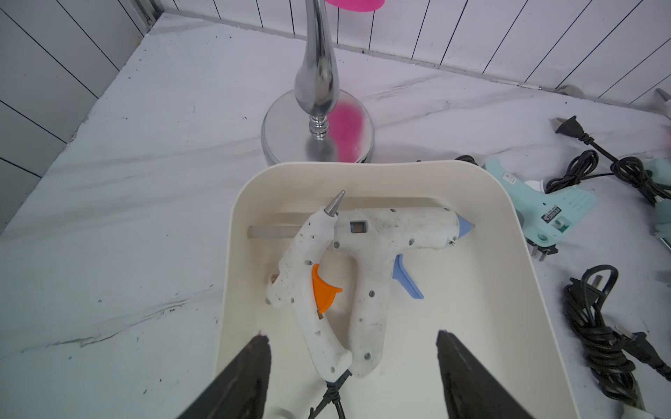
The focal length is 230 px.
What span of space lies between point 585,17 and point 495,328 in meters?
0.40

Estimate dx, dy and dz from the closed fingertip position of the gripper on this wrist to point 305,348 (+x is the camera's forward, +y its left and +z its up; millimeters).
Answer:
(133, 40, -75)

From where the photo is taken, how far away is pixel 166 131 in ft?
0.99

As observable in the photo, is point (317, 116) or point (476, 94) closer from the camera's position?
point (317, 116)

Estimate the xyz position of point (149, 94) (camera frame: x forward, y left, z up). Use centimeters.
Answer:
(31.9, 26.9, 14.7)

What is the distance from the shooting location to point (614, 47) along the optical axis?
33.5 cm

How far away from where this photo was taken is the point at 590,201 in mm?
272

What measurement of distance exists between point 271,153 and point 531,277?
284 mm

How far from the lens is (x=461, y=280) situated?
263 mm

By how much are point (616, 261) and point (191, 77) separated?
0.60 m

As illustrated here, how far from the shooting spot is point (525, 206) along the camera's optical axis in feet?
0.86

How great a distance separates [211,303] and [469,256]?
0.28 metres

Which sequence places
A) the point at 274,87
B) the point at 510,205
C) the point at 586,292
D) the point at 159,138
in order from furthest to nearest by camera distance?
the point at 274,87, the point at 159,138, the point at 586,292, the point at 510,205

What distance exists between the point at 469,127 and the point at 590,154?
15.5 centimetres

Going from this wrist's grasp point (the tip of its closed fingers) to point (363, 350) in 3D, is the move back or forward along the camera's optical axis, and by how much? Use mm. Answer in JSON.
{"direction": "forward", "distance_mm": 108}

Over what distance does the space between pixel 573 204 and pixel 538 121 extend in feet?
0.49

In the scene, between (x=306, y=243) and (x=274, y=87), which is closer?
(x=306, y=243)

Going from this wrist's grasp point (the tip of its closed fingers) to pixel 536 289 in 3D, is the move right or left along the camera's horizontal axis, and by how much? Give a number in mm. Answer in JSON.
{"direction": "right", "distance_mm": 163}

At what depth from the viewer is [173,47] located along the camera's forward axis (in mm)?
351

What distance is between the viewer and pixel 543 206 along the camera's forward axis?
0.868ft

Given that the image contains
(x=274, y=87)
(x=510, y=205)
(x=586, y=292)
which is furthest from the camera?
(x=274, y=87)

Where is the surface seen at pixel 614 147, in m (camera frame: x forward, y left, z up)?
(0.349, -0.398, 0.088)

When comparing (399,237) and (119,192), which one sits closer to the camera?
(399,237)

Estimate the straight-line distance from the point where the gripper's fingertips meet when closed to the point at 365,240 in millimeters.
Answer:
130

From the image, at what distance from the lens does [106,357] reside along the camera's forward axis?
21.6cm

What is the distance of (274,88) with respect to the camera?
33.8cm

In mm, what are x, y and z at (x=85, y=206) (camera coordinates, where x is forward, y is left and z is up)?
(261, 290, 4)
